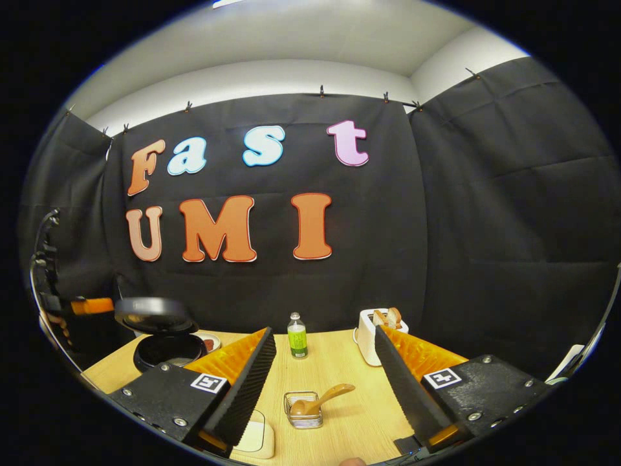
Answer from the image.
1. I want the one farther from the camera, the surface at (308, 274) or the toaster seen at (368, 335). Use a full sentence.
Of the surface at (308, 274) and the toaster seen at (368, 335), the more remote from the camera is the surface at (308, 274).
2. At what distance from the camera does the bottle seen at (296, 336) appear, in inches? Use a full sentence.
Looking through the camera, the bottle seen at (296, 336) is about 24.0 in away.
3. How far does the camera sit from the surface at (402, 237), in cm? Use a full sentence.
The camera is separated from the surface at (402, 237) by 90.2 cm.
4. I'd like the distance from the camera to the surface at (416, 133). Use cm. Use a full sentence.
Looking through the camera, the surface at (416, 133) is about 94.5 cm away.
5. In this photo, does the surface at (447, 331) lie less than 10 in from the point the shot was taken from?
No.
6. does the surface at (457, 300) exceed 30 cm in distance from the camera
Yes.
